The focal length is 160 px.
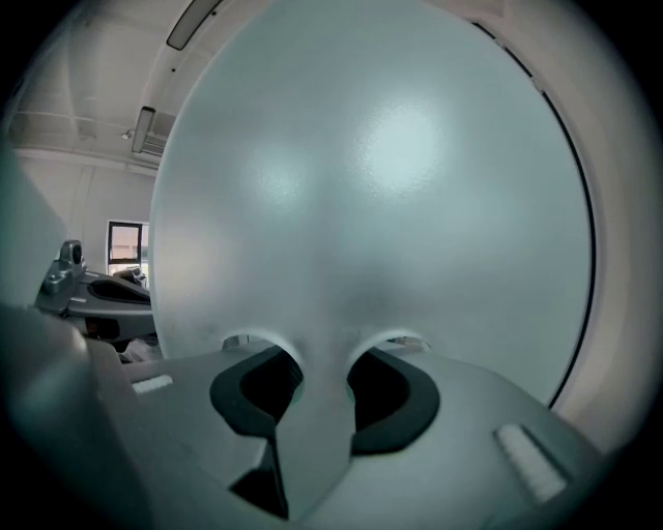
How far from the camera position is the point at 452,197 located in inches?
12.79

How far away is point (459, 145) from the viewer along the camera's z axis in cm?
30.7
